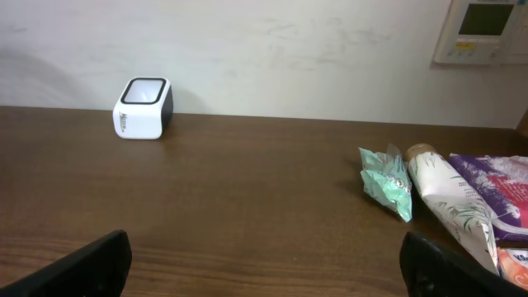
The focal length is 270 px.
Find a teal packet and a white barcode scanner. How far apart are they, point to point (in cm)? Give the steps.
Teal packet: pixel (384, 172), depth ≈ 36.2 cm
White barcode scanner: pixel (143, 106), depth ≈ 49.7 cm
Offset across the image ≈ 40.1 cm
Depth offset = 49.7 - 36.2 = 13.5 cm
Distance = √(offset across the image² + depth offset²) = √(40.1² + 13.5²) = 42.3 cm
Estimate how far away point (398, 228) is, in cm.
33.7
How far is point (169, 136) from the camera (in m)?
0.531
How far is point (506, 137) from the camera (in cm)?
57.9
